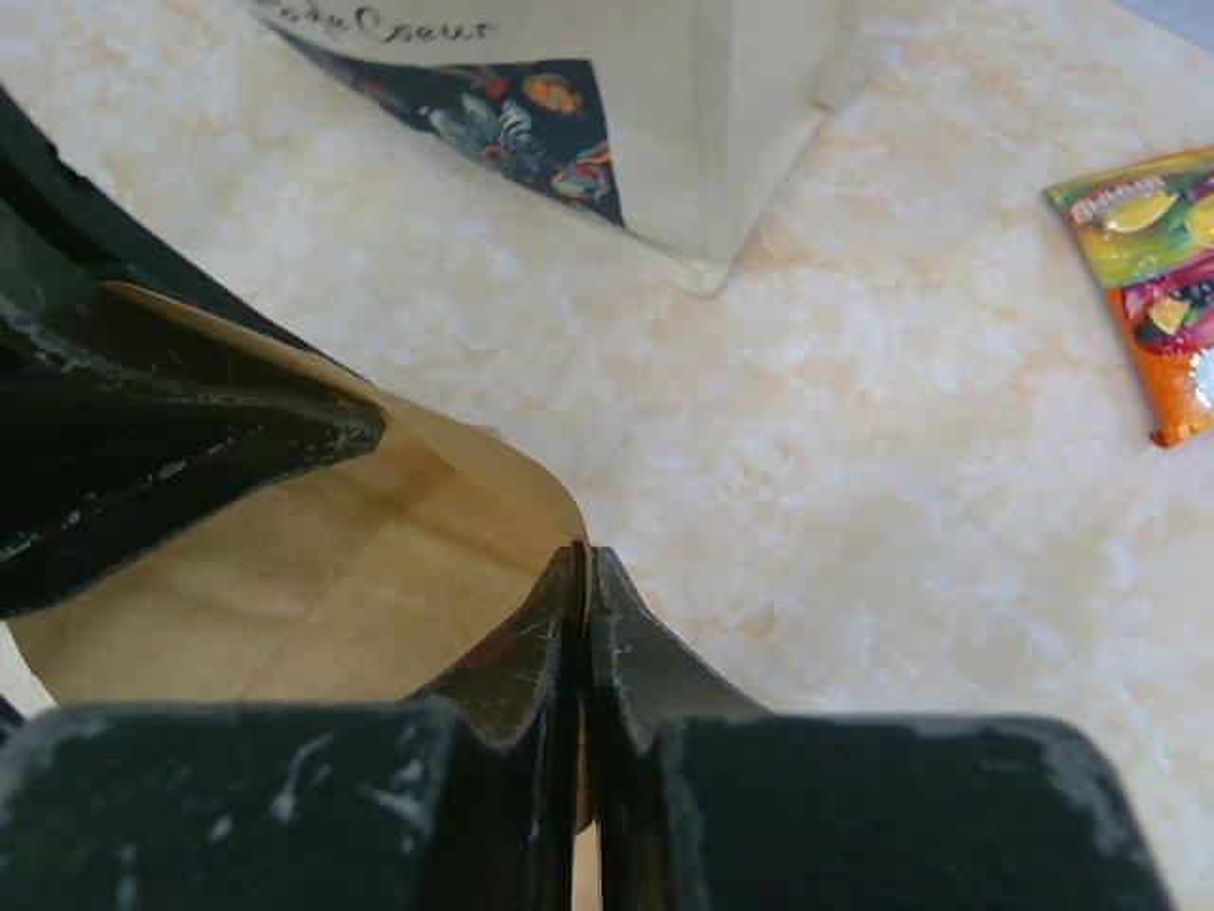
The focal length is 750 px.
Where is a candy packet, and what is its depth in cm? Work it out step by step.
Position in the image: (1140, 219)
Opposite edges: (1129, 165), (1199, 431)
Size in the image = sqrt((1199 - 1129)^2 + (431 - 165)^2) = 275 px
Real size ≈ 14.8 cm
Distance = focal length * real size / size in the image = 750 * 14.8 / 275 = 40.4 cm
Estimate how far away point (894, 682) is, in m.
0.374
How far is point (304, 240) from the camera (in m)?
0.443
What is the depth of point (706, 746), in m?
0.033
